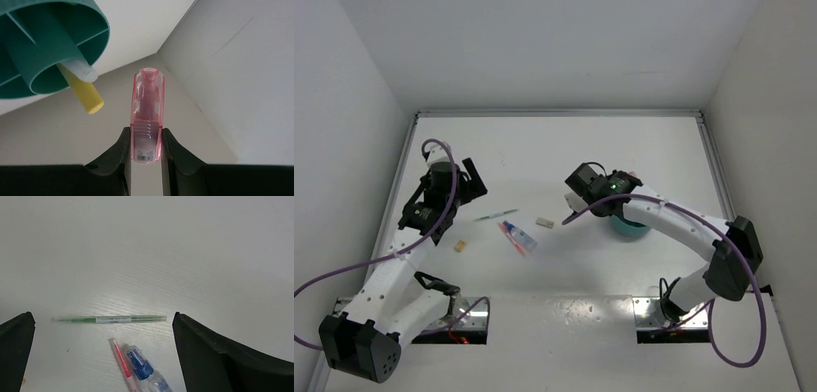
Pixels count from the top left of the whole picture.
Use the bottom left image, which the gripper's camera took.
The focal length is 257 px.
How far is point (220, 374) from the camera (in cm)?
8.6
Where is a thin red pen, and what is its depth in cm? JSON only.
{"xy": [133, 386], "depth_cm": 33.5}
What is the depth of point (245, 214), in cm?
41.1
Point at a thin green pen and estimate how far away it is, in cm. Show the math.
Location: (109, 319)
Endpoints: (51, 319), (166, 319)
Size in pixels = 166 - 51 = 115 px
Actual size ≈ 15.5 cm
Distance from the camera = focal length * actual size / size in pixels = 257 * 15.5 / 115 = 34.6 cm
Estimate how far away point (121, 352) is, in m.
0.34
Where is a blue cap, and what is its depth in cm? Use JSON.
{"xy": [143, 370], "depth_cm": 32.2}
